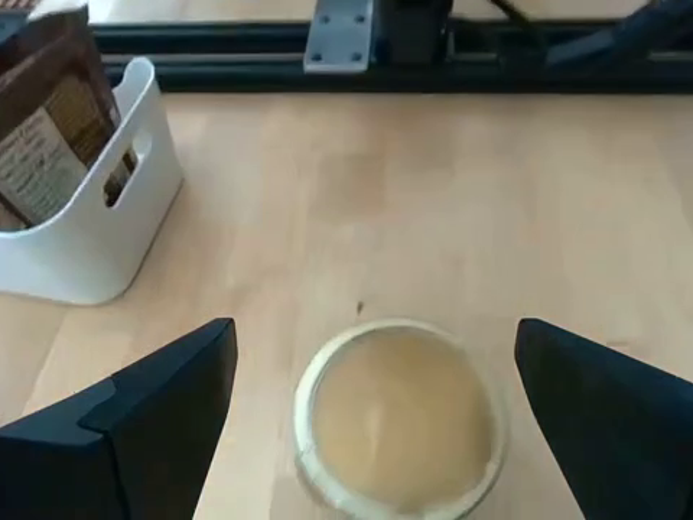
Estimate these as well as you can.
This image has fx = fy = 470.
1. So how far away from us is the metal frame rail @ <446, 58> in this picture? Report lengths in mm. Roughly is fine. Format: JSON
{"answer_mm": 365}
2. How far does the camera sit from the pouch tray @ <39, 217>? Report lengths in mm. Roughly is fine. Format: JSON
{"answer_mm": 221}
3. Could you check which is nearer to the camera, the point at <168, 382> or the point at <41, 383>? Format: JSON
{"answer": "point at <168, 382>"}
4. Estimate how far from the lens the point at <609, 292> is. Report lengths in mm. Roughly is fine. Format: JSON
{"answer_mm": 266}
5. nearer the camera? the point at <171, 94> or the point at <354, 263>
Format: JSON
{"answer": "point at <354, 263>"}
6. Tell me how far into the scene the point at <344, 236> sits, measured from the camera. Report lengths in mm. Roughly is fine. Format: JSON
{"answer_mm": 297}
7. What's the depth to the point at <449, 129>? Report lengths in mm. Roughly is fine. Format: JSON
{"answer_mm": 347}
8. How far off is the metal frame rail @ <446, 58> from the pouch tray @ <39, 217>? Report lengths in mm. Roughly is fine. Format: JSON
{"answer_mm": 301}
